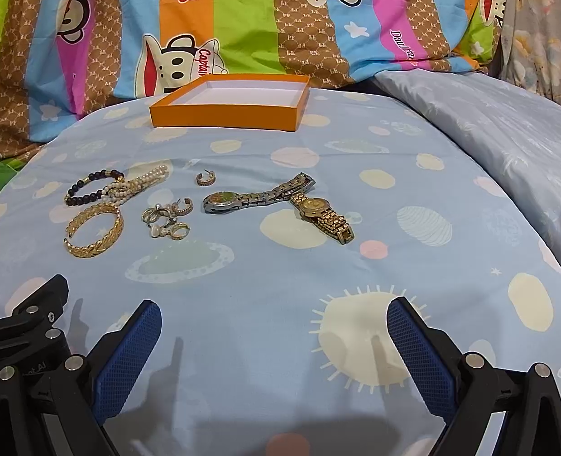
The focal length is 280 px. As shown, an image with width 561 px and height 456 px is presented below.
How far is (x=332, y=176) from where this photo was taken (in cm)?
25.4

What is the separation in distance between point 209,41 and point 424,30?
1.972 ft

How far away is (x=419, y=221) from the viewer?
0.207m

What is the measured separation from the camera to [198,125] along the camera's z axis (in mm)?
346

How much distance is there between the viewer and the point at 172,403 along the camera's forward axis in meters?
0.110

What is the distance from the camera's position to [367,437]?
9.8 cm

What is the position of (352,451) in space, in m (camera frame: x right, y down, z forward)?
(0.033, 0.101, 0.094)

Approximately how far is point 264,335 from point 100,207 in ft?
0.617

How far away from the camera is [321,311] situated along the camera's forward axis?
0.152 meters

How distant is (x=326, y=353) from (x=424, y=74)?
64.3 centimetres

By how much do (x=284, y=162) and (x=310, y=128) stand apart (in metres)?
0.100

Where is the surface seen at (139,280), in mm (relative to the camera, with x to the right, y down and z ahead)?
(-92, 35, 165)

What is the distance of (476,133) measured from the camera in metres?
0.296

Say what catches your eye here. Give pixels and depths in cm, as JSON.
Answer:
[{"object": "gold watch", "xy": [323, 214], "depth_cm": 20.3}, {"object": "silver watch", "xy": [257, 196], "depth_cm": 22.6}]

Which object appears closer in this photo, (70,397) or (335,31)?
(70,397)

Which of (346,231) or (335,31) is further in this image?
(335,31)

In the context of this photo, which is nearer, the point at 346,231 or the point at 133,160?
the point at 346,231

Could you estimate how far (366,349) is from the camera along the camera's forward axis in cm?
13.3
